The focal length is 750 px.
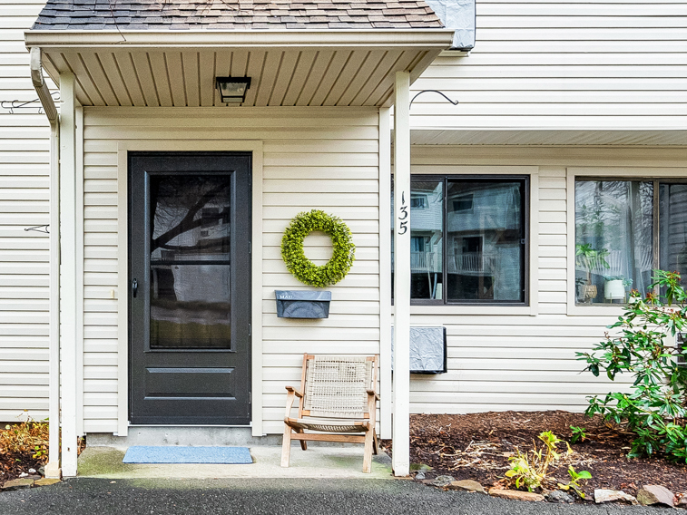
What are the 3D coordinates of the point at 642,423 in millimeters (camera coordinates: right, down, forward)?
(2085, 1243, 6073)

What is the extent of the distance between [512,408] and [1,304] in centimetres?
483

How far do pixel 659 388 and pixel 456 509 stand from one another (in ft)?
7.25

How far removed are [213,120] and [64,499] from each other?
3224mm

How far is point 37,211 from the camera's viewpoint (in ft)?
20.3

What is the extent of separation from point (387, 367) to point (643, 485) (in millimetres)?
1884

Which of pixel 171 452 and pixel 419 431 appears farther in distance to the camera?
pixel 419 431

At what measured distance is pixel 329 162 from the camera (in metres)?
6.33

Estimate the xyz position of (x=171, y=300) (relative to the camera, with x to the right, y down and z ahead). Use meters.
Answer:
(-1.47, 0.36, 6.05)

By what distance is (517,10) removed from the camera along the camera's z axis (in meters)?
7.09

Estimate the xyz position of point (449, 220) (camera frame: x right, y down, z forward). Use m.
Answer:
(0.92, -0.34, 7.70)

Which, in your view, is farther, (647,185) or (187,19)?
(647,185)

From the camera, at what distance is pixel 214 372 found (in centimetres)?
610

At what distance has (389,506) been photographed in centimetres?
470

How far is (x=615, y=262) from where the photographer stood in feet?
26.2

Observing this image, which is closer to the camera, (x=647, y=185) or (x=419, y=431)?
(x=419, y=431)

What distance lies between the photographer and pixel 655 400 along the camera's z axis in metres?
6.07

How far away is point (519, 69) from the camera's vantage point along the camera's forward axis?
703 centimetres

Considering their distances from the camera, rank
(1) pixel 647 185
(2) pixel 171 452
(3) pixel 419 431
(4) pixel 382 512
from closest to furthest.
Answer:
(4) pixel 382 512, (2) pixel 171 452, (3) pixel 419 431, (1) pixel 647 185

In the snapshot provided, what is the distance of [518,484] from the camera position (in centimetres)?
523

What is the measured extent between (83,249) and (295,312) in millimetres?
1784

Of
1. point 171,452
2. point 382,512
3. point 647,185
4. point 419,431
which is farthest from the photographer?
point 647,185

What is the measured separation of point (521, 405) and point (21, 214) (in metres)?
4.96
